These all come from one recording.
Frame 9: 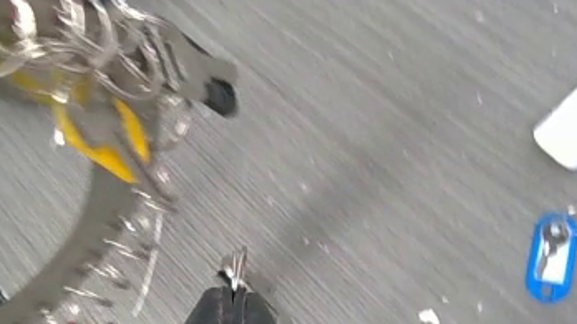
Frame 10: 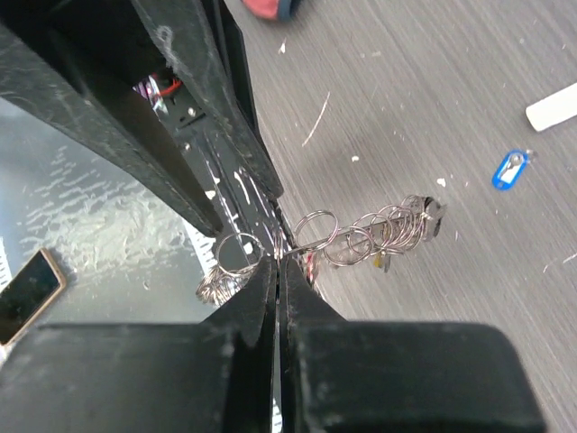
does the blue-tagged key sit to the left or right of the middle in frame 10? right
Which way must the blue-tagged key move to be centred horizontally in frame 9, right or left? left
